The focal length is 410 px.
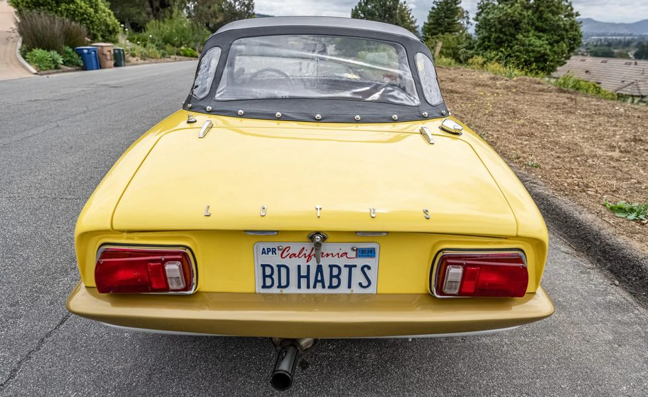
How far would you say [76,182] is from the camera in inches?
159

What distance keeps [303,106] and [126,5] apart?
166 feet

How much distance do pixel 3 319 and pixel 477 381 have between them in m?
2.47

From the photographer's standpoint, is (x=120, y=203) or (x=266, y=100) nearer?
(x=120, y=203)

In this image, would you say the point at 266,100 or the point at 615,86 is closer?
the point at 266,100

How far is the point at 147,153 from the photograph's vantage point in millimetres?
1840

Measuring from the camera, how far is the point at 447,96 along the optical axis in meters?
8.77

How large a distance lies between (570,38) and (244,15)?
55.9 metres

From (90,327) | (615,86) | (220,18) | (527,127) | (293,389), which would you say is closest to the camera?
(293,389)

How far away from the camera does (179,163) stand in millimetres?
1707

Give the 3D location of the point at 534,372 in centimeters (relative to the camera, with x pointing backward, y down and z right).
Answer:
(-197, 84, 101)

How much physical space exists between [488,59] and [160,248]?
22.2m

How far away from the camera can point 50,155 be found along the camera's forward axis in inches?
191

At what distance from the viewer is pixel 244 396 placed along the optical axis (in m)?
1.81

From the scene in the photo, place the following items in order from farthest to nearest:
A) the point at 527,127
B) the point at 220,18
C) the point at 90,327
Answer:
the point at 220,18 > the point at 527,127 > the point at 90,327

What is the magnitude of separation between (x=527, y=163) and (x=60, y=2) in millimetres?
20688

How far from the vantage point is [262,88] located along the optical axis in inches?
93.0

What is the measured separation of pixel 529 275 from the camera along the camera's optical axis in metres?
1.56

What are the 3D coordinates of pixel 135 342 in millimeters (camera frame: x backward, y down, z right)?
(-2088, 735, -964)

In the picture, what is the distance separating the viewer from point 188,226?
4.61ft

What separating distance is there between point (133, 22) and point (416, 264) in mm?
52889

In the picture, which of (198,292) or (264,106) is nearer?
(198,292)

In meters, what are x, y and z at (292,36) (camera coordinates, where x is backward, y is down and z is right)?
(-2.50, -0.99, -0.19)
